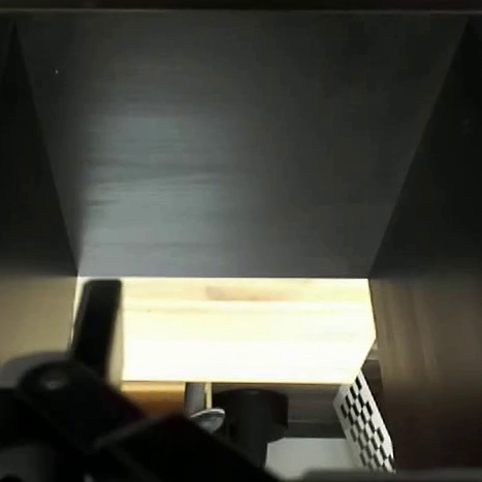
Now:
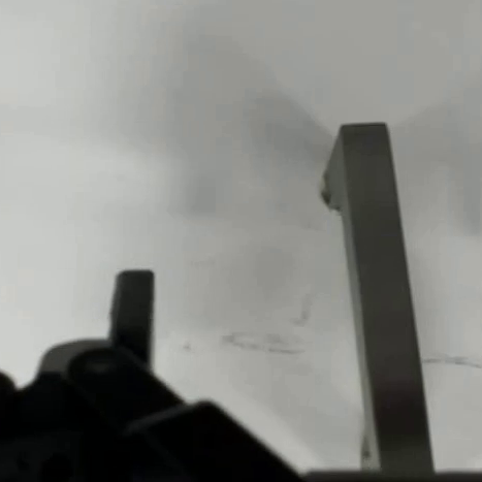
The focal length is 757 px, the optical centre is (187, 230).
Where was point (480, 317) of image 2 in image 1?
out of view
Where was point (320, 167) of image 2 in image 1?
out of view
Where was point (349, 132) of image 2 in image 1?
out of view
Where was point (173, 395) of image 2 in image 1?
on the gripper
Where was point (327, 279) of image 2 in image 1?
out of view
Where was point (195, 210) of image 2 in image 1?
out of view
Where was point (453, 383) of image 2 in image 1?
out of view
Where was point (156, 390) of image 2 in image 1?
on the gripper
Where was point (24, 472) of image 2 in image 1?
on the gripper
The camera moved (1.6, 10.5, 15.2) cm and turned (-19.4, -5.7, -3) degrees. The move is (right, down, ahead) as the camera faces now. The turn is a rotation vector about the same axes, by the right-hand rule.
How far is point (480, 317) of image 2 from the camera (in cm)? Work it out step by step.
In image 1: out of view, so can't triangulate
Depth by eye ≈ 19.7 cm
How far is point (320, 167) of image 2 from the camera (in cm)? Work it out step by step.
In image 1: out of view, so can't triangulate
Depth by eye ≈ 21.0 cm
